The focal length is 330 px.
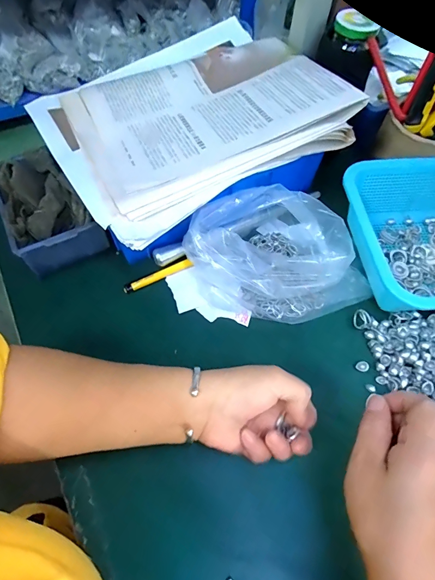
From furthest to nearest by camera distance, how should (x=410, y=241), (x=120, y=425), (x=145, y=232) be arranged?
(x=410, y=241), (x=145, y=232), (x=120, y=425)

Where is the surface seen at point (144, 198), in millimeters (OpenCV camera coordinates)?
(-68, -86, 312)

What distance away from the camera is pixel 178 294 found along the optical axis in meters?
0.383

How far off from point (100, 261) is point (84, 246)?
29 millimetres

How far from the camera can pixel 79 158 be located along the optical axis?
1.164ft

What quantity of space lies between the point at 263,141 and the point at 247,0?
1.741m

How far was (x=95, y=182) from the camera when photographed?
0.334 m

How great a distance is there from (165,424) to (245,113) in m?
0.318

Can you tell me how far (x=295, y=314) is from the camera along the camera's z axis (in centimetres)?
37.4

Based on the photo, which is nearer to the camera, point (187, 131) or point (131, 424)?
point (131, 424)

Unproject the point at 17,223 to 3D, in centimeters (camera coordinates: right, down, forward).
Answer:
(-21.6, -7.2, 36.2)

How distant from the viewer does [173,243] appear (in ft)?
1.311

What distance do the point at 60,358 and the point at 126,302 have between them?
0.396ft

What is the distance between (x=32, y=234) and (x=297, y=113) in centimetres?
31.1

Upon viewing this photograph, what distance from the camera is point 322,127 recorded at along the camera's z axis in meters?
0.341

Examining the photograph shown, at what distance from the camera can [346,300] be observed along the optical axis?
38.7cm

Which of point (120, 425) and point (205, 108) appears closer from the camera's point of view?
point (120, 425)

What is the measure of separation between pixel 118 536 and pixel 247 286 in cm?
26.2

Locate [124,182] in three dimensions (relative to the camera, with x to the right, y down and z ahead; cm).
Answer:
(-9.0, -10.4, 32.4)

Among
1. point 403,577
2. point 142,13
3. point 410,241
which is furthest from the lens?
point 142,13

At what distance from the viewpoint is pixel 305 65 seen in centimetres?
38.1

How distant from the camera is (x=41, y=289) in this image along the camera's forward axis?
399 mm

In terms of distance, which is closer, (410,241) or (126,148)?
(126,148)
